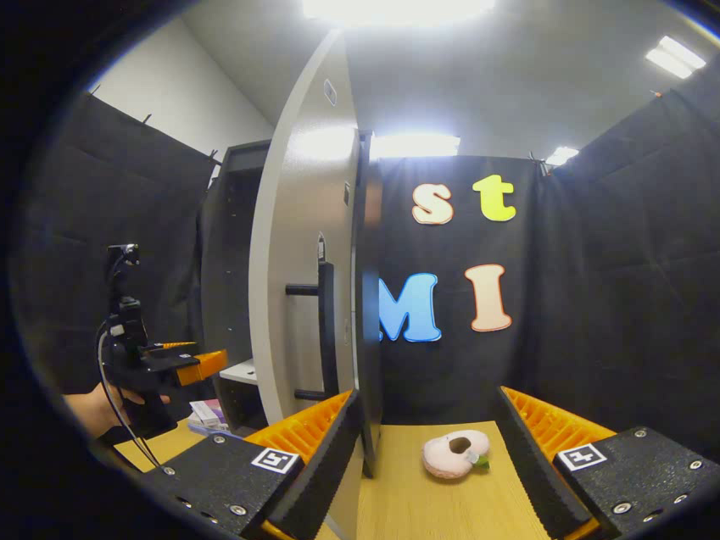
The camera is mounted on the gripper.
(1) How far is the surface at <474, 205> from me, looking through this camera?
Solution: Roughly 12.5 inches.
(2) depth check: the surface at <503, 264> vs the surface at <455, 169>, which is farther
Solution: The surface at <455, 169>.
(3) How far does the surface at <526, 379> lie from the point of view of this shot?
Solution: Roughly 10.0 inches.
